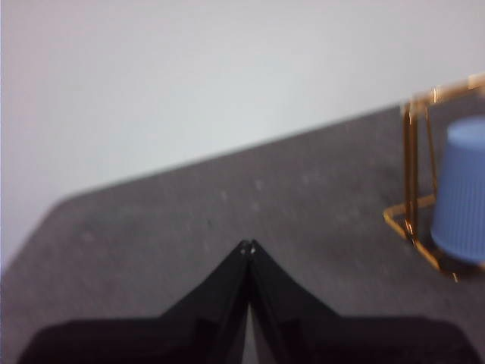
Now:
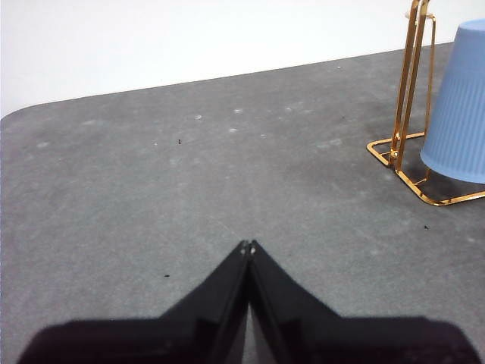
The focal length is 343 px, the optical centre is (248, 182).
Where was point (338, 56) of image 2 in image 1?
[346, 117]
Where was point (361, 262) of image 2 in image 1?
hidden
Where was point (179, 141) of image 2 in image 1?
[209, 223]
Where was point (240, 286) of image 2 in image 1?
on the gripper
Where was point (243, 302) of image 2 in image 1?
on the gripper
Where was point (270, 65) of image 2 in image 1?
[284, 133]
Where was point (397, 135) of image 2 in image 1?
[409, 207]
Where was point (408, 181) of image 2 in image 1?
[425, 252]
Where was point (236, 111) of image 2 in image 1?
[257, 185]
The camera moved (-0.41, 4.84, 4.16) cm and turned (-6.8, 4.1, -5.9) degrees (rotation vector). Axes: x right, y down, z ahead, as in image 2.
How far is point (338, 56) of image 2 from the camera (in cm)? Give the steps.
Match in image 1: (346, 117)
Lens distortion: small
With the camera's turn undone = (346, 117) rotated by (6.8, -4.1, 5.9) degrees = (331, 85)
Disparity in y = 85 - 56 = 29 px
Pixels from centre = 85 - 182 = -97 px
Depth = (focal length · move down - pixels from centre · move ahead) / disparity = (343 · 4.84 - (-97) · 4.16) / 29 = (1660.12 - (-403.52)) / 29 = 2063.64 / 29 = 71.2 cm
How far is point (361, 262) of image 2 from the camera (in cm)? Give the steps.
Match in image 1: hidden, so can't triangulate
Depth by eye ≈ 26.8 cm
